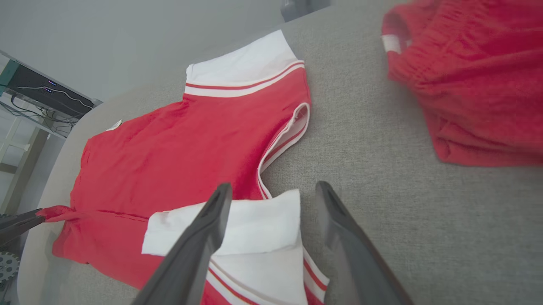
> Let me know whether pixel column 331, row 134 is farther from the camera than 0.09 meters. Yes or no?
Yes.
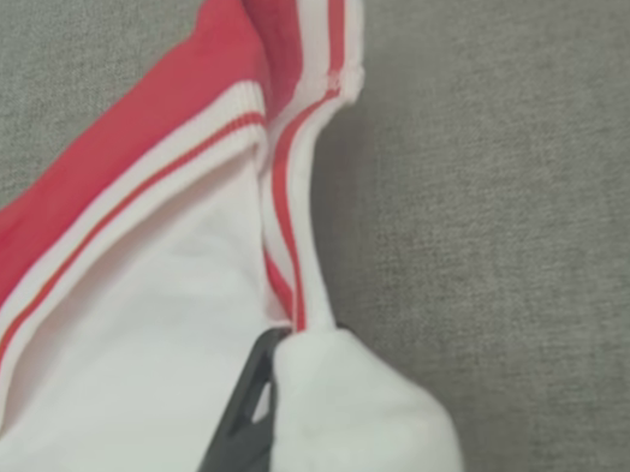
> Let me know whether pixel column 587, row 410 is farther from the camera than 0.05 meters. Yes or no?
Yes.
